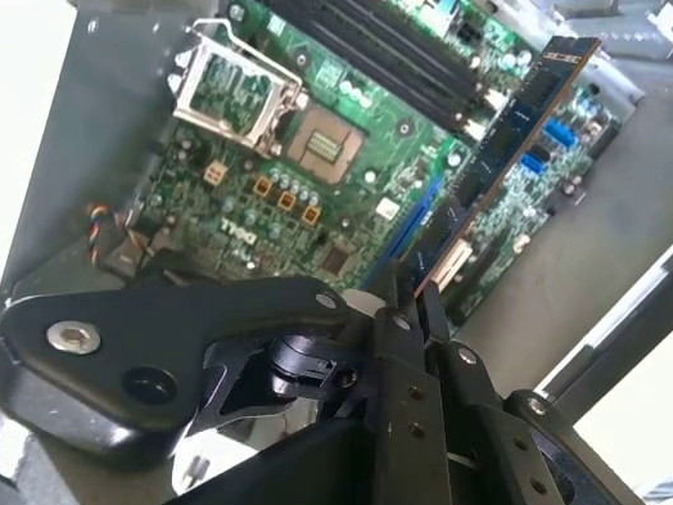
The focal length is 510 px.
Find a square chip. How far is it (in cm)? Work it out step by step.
Pixel: (326, 144)
Edge pixels: (299, 129), (353, 161)
Apparent size = √((353 − 299)² + (161 − 129)²) = 63 px
Physical size ≈ 4.0 cm
Depth = focal length × physical size ÷ apparent size = 510 × 4.0 ÷ 63 = 32.4 cm
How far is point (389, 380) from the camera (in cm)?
9.3
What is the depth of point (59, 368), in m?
0.065
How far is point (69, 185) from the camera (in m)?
0.236
